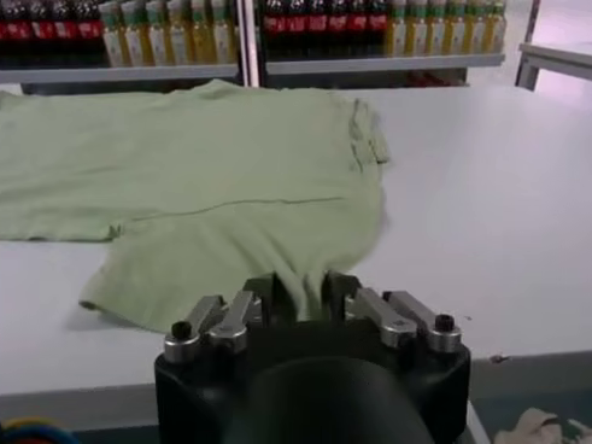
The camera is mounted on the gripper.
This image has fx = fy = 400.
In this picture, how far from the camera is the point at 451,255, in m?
0.296 metres
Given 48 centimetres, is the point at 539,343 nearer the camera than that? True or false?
True
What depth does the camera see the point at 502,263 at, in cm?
28.6 centimetres
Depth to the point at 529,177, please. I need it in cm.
40.6 centimetres
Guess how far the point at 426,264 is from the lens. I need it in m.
0.287 metres
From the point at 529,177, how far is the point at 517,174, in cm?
1.2 centimetres
